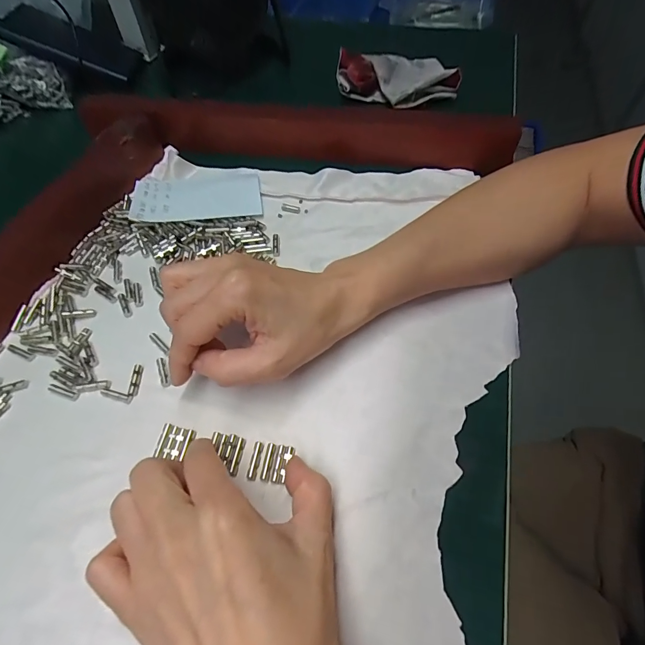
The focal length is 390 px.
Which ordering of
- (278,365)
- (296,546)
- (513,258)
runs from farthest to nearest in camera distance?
(513,258), (278,365), (296,546)

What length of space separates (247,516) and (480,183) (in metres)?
0.26

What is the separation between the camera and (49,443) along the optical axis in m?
0.23

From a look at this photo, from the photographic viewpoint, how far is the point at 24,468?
226mm

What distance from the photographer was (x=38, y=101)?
420 mm

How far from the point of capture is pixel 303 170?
359 mm

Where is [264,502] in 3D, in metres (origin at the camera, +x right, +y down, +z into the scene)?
(-0.032, 0.098, 0.212)

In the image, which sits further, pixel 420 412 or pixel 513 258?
pixel 513 258

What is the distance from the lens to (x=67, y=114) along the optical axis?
1.425ft

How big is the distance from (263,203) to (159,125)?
131 millimetres

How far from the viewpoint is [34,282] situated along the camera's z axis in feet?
0.96

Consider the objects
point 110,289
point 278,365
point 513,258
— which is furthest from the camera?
point 110,289

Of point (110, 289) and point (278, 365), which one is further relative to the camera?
point (110, 289)

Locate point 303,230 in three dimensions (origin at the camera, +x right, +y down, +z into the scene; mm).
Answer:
(-16, -75, 318)

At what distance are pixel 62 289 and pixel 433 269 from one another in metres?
0.27

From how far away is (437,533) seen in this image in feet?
0.65

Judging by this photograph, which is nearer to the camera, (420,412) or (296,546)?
(296,546)

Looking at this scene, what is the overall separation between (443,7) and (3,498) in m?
1.53

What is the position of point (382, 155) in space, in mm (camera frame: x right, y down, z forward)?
(57, -160, 371)

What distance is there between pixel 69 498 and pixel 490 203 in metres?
0.32

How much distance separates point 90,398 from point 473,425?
0.24 m

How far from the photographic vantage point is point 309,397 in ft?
0.79

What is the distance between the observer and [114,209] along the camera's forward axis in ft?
1.08
